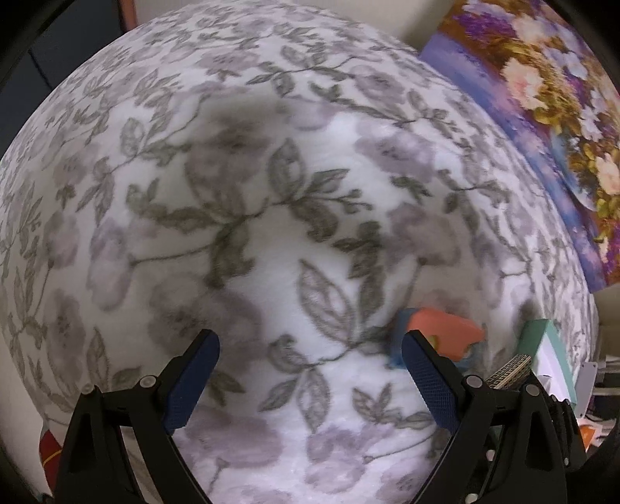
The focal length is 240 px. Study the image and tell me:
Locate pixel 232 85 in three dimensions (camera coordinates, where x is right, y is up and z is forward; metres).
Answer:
(-0.071, 0.169, 0.166)

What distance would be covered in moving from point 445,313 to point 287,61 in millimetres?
278

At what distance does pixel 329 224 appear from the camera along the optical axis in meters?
0.153

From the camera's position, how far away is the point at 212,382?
12.2cm

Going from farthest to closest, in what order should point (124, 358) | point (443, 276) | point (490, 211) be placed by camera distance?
point (490, 211)
point (443, 276)
point (124, 358)

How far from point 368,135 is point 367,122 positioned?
11 millimetres

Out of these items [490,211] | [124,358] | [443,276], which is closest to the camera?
[124,358]

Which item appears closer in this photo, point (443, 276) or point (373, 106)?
point (443, 276)

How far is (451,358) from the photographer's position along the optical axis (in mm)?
128

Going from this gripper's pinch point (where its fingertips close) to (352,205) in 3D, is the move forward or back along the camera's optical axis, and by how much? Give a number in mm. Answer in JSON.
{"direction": "forward", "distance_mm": 28}

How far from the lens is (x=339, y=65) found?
194mm

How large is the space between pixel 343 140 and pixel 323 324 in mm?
138

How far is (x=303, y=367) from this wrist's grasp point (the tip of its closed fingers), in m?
0.026

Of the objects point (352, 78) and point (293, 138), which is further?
point (352, 78)

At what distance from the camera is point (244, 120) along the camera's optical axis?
0.157m

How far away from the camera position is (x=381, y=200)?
0.535 ft

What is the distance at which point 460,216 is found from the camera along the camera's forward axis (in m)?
0.174

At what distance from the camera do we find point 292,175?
0.510 feet

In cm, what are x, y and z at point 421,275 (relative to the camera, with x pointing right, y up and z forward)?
(8.1, -0.6, 15.7)

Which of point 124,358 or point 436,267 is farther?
point 436,267

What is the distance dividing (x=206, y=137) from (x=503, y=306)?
0.295 metres

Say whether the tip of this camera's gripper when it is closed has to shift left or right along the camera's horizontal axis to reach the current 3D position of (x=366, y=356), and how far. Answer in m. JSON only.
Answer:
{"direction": "right", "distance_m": 0.037}

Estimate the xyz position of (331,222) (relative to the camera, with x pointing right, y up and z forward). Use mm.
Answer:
(14, 28, 153)

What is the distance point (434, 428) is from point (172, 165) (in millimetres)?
284

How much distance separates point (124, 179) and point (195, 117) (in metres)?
0.076

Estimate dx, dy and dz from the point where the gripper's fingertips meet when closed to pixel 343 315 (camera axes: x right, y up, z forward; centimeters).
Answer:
(2.2, 0.4, 1.2)

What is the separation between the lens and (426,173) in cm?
17.7
